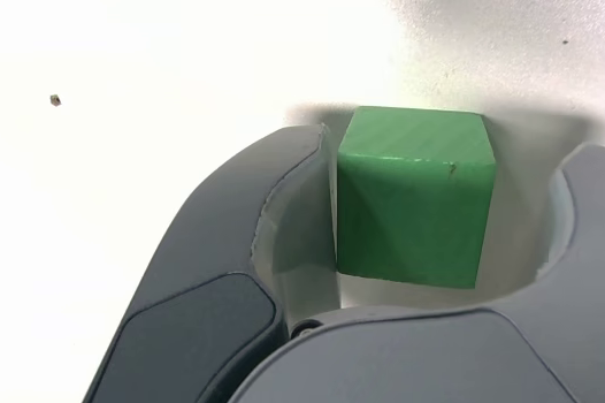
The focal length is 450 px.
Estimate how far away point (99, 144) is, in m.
0.18
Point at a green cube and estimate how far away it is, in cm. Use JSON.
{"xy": [415, 167], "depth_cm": 11.1}
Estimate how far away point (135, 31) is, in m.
0.16
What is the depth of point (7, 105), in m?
0.18
